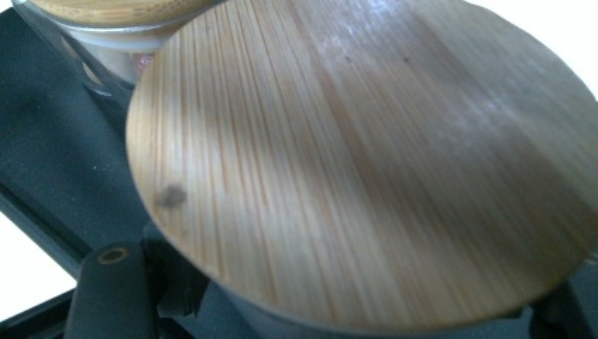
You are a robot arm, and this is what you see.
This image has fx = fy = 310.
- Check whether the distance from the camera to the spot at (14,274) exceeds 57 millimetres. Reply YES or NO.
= YES
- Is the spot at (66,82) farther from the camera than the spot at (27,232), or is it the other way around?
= spot at (66,82)
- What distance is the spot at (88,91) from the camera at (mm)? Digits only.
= 169
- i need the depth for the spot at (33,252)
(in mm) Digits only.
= 137
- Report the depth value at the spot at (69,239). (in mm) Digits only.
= 131
